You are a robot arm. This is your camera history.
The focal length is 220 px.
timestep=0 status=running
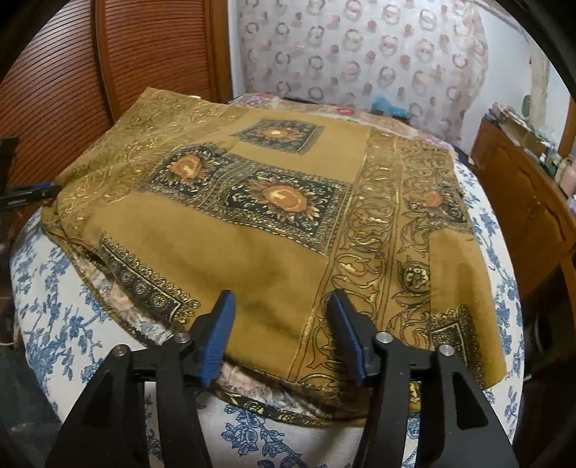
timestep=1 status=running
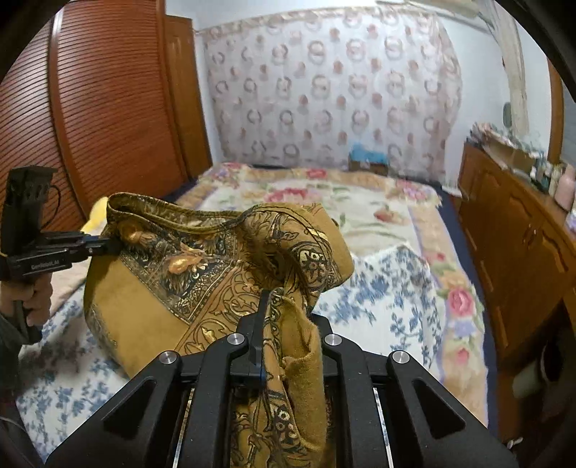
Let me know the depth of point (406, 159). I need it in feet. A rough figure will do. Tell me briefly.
Roughly 5 ft from the viewpoint.

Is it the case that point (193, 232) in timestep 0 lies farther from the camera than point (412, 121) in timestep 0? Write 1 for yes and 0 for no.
0

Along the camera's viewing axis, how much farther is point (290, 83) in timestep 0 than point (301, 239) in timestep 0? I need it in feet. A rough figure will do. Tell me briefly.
About 5 ft further away.

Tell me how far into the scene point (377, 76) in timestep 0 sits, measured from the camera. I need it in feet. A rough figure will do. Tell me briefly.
Depth: 5 ft.

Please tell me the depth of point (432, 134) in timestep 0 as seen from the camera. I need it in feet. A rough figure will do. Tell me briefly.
Roughly 5 ft from the viewpoint.

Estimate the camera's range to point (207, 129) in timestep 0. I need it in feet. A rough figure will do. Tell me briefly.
Its depth is about 1 ft.

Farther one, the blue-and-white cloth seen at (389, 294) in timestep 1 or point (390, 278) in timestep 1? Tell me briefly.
The farther one is point (390, 278) in timestep 1.

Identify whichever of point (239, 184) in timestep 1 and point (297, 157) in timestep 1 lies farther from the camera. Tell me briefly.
The farther one is point (297, 157) in timestep 1.

